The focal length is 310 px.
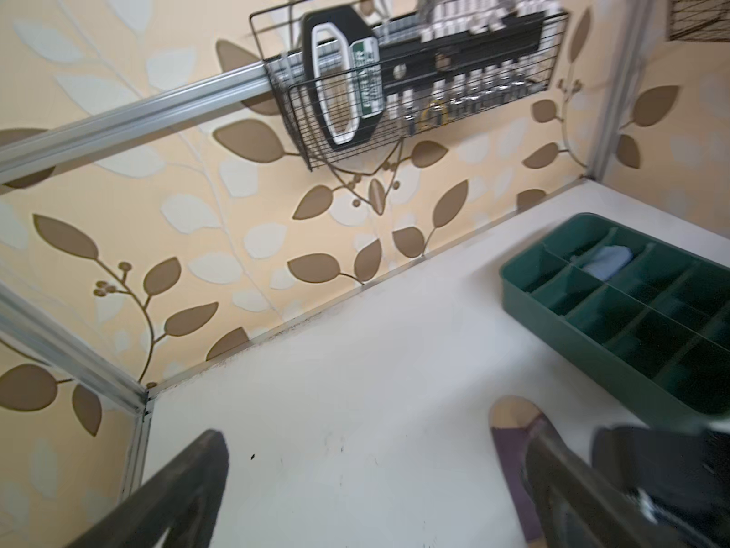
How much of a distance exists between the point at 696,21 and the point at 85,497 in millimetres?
1254

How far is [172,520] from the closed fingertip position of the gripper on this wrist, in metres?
0.05

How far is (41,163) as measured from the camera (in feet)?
1.29

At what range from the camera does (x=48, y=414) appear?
0.49 metres

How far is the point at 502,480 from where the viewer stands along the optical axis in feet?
1.26

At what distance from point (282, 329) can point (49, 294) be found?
1.203 feet

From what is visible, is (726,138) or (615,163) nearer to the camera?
(726,138)

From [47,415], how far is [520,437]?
705mm

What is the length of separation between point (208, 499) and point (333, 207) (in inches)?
21.02

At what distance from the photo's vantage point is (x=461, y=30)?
0.34 meters

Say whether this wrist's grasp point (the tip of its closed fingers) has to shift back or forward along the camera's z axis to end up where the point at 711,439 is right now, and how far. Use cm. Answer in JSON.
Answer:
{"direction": "forward", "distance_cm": 9.2}

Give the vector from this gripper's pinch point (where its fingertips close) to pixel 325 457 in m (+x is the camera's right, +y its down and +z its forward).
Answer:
(-0.060, 0.205, 0.364)

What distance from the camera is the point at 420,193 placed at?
2.105ft

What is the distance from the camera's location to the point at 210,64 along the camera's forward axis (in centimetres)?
41.4

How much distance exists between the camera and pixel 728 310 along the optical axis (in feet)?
1.27

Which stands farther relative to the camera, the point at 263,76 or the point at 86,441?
the point at 86,441

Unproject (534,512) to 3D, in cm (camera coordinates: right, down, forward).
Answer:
(20.4, 26.5, 35.3)

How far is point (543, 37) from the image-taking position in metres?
0.38

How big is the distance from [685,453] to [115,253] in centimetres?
69.0

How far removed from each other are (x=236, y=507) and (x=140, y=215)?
0.43 m

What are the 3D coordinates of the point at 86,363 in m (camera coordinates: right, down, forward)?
(-0.489, 0.147, 0.559)

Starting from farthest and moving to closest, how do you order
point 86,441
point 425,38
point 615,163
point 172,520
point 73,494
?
1. point 615,163
2. point 86,441
3. point 73,494
4. point 425,38
5. point 172,520

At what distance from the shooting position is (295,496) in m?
0.43

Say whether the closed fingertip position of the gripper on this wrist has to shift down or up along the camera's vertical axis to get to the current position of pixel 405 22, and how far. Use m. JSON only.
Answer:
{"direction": "up", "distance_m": 0.323}

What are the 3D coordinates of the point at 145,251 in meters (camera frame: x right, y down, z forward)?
(-0.357, -0.034, 0.515)

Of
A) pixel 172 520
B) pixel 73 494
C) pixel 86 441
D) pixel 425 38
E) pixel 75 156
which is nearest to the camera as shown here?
pixel 172 520
